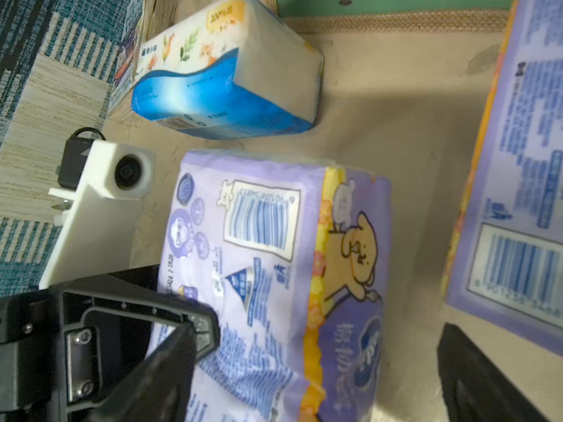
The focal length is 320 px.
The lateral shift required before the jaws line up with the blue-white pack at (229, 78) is 5.4 cm left.
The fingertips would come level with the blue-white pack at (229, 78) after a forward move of 13.2 cm.
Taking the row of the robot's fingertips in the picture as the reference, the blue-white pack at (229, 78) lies above it.
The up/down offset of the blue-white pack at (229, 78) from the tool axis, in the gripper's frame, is 4.4 cm up.
